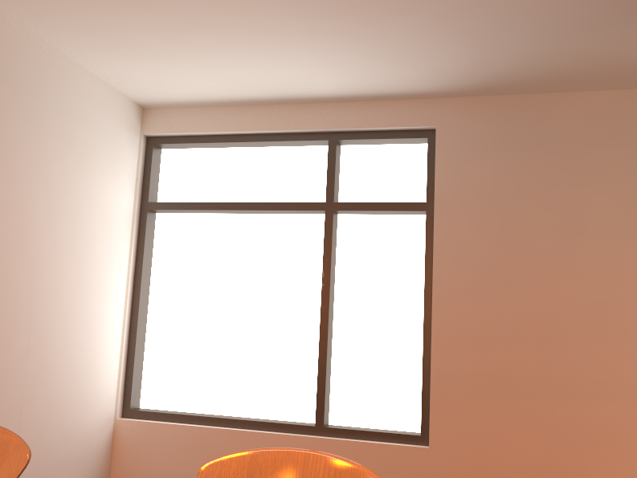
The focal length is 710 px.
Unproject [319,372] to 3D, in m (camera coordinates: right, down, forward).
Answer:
(0.00, 0.95, 5.10)

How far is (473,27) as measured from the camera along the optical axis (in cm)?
391

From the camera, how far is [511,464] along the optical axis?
4.63 metres

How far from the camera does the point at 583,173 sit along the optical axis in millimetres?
4754

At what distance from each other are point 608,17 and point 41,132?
331 cm

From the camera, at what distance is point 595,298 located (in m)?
4.63

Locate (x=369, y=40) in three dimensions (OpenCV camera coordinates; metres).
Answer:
(0.30, -1.16, 4.14)

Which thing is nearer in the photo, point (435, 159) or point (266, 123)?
point (435, 159)

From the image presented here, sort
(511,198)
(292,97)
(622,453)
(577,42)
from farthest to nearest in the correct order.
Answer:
(292,97) → (511,198) → (622,453) → (577,42)

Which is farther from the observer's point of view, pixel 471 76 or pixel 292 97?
pixel 292 97

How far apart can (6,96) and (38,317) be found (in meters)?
1.35

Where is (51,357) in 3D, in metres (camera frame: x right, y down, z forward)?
(-1.69, 0.75, 4.50)

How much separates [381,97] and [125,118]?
1935 millimetres

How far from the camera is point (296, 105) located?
535cm

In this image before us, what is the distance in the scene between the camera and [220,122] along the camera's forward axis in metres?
5.48

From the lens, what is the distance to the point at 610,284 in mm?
4617

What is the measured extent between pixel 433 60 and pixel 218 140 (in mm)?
1906

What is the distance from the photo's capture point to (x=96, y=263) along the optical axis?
16.4 feet

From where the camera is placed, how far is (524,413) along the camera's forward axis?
15.3 feet

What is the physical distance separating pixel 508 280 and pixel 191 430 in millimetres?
2481

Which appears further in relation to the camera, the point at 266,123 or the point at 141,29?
the point at 266,123

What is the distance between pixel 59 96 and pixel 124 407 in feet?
7.82

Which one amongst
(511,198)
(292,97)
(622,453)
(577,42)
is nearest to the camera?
(577,42)
